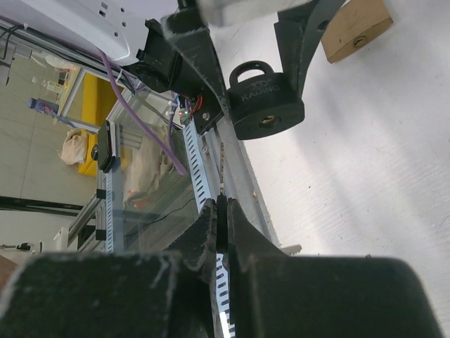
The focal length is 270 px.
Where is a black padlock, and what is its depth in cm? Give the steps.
Location: (266, 105)
Opposite edges: (230, 107), (292, 87)
Size in the image = √((292 − 230)² + (107 − 87)²) = 65 px
Real size ≈ 5.1 cm
Depth = focal length × real size ÷ size in the image = 270 × 5.1 ÷ 65 = 21.2 cm
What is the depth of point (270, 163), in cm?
34.9
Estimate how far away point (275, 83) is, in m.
0.223
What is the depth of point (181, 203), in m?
0.558
